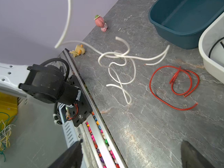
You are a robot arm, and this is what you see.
The front-to-back separation from the spot at pixel (134,162) back to the spot at pixel (49,139) is 7.5 inches.
The distance between the camera and the tabletop seen at (196,133) comes out to 7.6 inches.
From the lens, the spot at pixel (31,28) is about 21.5 inches away.
The estimated depth of the spot at pixel (91,42) from the camera is 21.1 inches.
The photo places the spot at pixel (28,167) at a depth of 17.2 inches.
